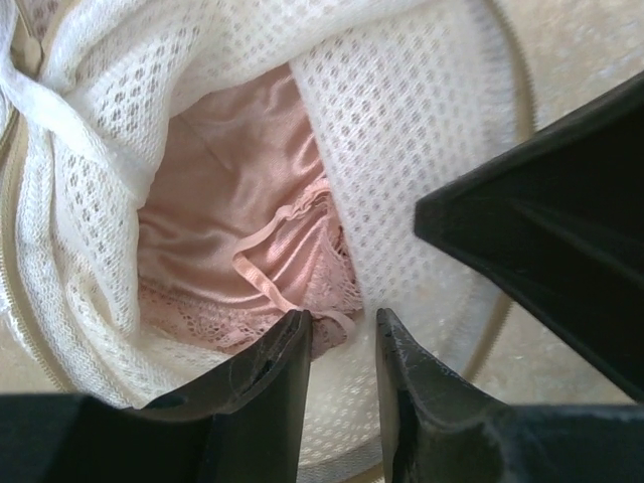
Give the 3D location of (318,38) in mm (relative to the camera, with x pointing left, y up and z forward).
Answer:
(1, 57, 122)

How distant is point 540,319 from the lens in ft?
0.325

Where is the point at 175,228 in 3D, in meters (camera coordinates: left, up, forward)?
(0.057, 0.005, 0.177)

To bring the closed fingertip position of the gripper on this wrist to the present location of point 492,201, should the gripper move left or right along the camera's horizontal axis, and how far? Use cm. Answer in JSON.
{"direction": "right", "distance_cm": 3.5}

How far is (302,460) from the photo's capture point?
141mm

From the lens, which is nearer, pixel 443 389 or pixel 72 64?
pixel 443 389

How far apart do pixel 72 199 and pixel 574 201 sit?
0.127 m

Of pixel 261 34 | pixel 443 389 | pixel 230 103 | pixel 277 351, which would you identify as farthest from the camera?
pixel 230 103

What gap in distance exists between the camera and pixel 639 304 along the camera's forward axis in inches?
3.08

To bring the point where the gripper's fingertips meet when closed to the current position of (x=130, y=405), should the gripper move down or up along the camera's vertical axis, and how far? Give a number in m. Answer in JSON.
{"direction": "down", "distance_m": 0.025}

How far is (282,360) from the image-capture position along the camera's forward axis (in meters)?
0.097

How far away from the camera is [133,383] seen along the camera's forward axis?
0.138 meters

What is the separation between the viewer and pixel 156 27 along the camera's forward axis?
121 millimetres

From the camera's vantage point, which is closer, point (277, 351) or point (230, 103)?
point (277, 351)

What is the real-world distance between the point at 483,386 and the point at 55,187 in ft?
0.633

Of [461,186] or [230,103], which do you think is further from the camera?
[230,103]

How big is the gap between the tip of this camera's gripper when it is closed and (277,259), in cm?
3.3

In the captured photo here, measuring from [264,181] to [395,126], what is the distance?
0.224 ft

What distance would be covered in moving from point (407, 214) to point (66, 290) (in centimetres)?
10.6

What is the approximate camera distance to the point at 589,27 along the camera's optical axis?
19.2 cm

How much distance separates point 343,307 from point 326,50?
0.080m

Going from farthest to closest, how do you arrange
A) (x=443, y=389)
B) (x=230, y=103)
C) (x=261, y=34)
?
(x=230, y=103), (x=261, y=34), (x=443, y=389)

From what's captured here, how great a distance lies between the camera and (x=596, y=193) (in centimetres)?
8.1

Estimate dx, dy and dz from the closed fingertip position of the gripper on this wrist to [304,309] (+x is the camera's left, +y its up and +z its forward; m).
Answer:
(0.013, 0.002, 0.004)

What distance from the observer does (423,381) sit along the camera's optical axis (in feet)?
0.267

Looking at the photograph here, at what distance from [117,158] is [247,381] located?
2.87 inches

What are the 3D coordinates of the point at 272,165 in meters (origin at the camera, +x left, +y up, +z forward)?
(0.019, 0.030, 0.176)
